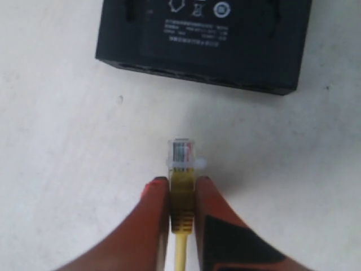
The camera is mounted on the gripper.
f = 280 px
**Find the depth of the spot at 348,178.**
Around 12.4 cm.

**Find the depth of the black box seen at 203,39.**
Around 10.9 cm.

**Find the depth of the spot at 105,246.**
Around 6.9 cm.

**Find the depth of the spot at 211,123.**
Around 13.4 cm.

